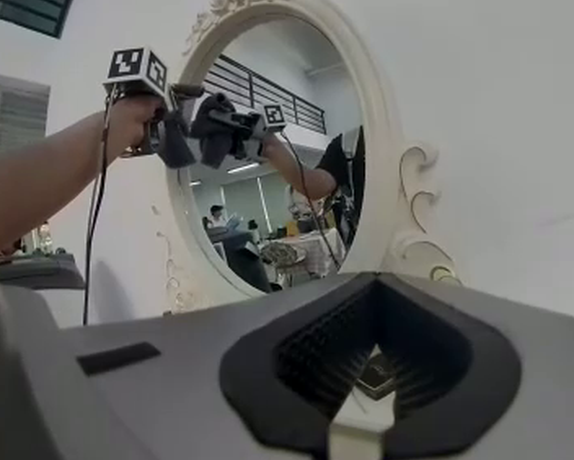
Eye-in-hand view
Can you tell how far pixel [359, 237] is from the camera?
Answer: 33.9cm
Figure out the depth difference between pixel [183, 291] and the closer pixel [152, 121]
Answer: 21.9cm
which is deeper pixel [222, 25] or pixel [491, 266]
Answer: Pixel [222, 25]
